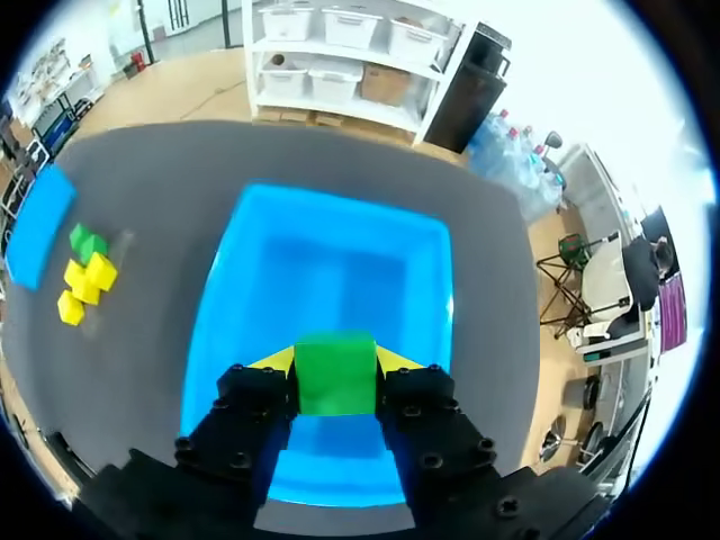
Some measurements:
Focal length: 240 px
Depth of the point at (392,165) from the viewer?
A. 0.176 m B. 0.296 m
B
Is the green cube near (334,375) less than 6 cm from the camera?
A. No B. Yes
A
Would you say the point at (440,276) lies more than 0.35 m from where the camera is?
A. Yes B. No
B
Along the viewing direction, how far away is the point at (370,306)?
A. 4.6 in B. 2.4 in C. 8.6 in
C
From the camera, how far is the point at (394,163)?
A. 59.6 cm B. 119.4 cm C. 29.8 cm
C
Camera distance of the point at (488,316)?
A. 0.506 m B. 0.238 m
B
